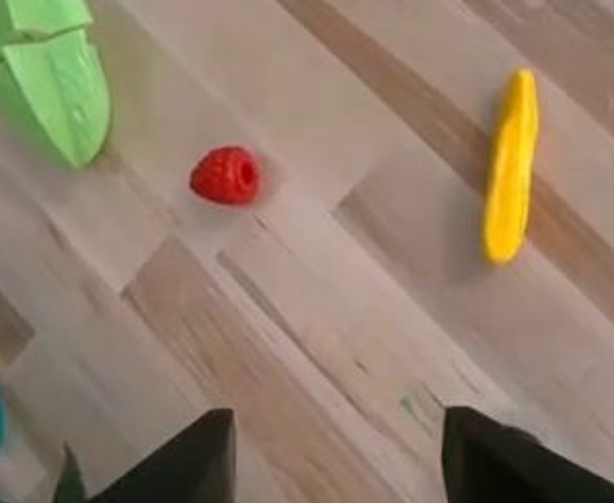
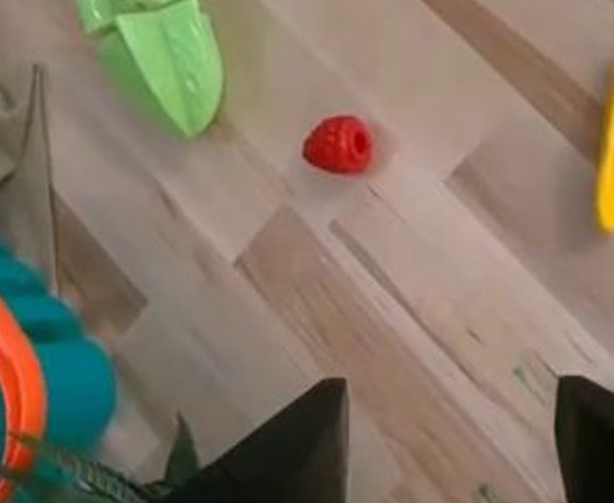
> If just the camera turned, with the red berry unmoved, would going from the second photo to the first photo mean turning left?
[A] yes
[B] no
[B]
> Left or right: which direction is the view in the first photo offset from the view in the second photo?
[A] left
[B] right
[B]
